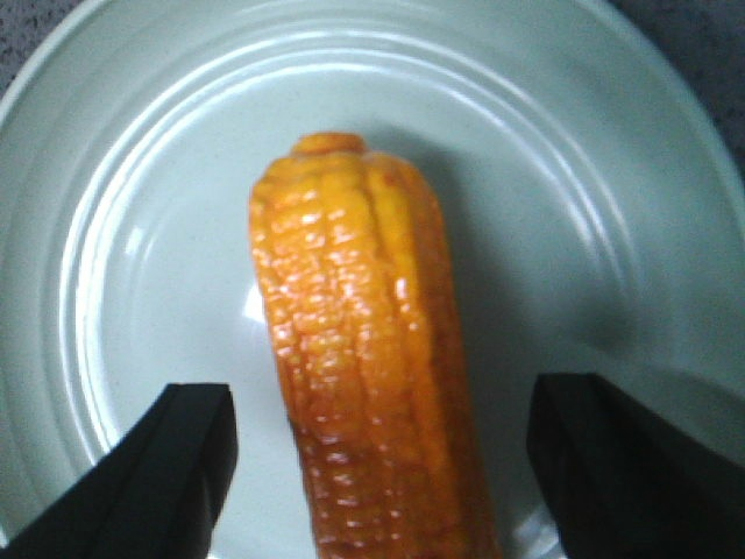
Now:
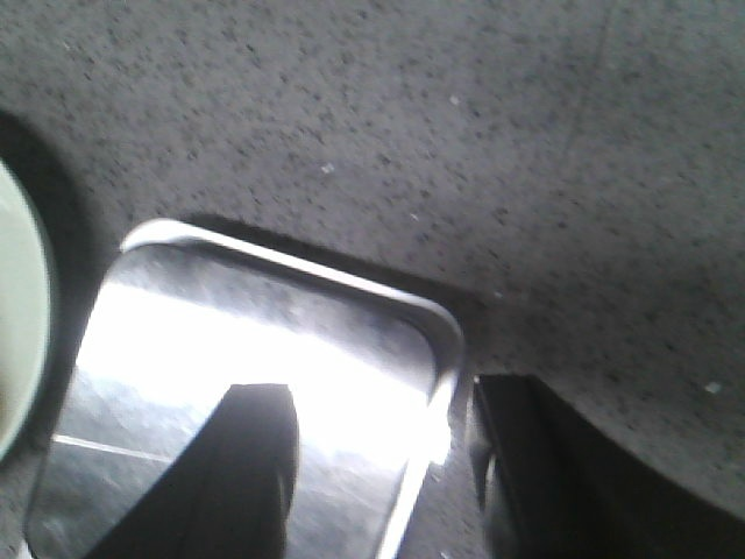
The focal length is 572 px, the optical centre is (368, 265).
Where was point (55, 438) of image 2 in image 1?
out of view
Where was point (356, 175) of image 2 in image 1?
out of view
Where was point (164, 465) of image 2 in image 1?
out of view
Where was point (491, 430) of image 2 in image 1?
on the gripper
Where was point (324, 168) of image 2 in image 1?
out of view
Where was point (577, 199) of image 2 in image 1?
out of view
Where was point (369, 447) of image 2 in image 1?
out of view
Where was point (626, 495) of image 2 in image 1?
on the gripper
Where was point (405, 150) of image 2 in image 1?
out of view
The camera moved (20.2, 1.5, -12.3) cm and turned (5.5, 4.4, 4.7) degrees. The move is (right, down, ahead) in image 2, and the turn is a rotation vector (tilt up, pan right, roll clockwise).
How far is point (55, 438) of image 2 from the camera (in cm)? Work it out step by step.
In image 1: out of view, so can't triangulate
Depth: about 22.6 cm
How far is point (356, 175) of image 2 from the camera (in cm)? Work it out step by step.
In image 1: out of view, so can't triangulate
Depth: about 24.6 cm
